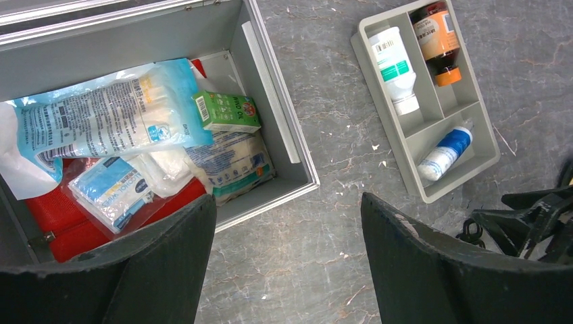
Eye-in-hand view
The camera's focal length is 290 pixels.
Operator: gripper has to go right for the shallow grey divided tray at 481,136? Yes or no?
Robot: Yes.
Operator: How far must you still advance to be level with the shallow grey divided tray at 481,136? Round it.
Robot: Approximately 8 in.
